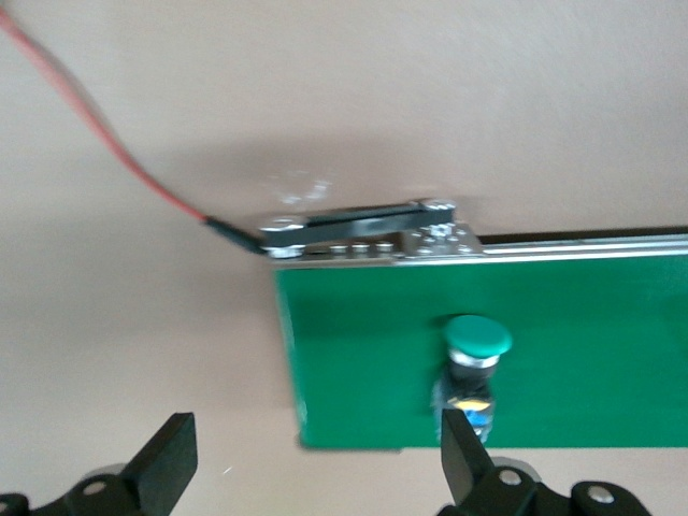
**Question:** Say the depth of the button at 475,355. Measure in metres.
**Answer:** 0.254

**Question:** Say the depth of the spot at 270,489. Measure in metres.
**Answer:** 0.437

**Question:** Say the depth of the spot at 6,313. Measure in metres.
**Answer:** 0.372

**Question:** Say the depth of the spot at 516,330. Measure in metres.
**Answer:** 0.263

**Question:** Say the depth of the spot at 625,132. Measure in metres.
**Answer:** 0.280

